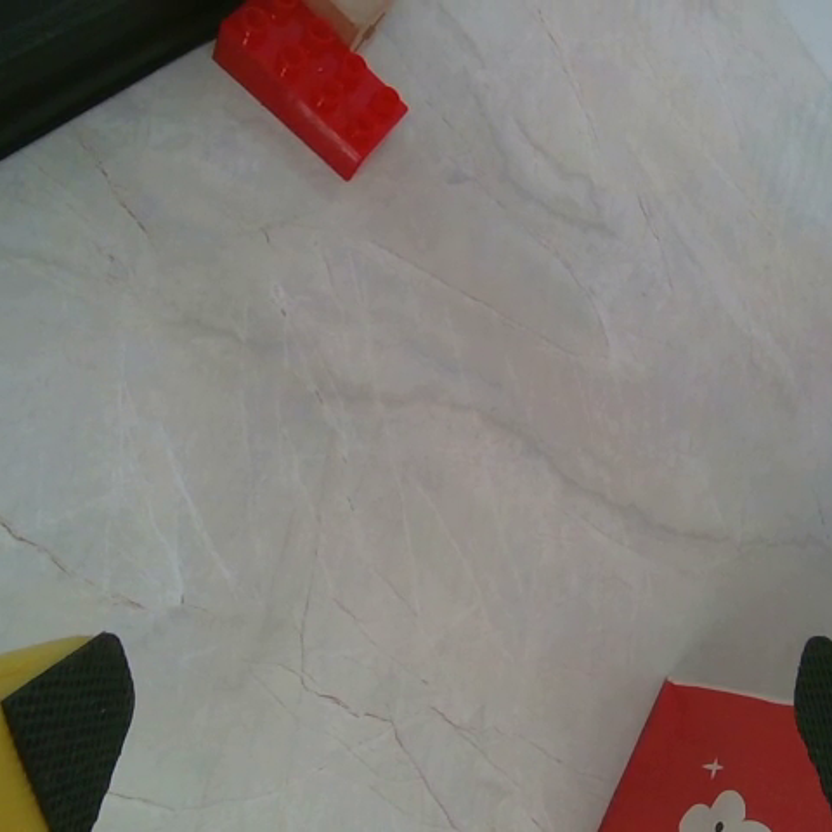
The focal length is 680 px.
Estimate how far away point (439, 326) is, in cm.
27.0
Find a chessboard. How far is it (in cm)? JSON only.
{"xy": [18, 89], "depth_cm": 19.1}
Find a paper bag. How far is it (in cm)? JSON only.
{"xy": [720, 782], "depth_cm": 23.7}
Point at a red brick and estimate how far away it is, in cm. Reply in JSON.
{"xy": [314, 84], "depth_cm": 24.1}
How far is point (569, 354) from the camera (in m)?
0.299
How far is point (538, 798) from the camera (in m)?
0.255
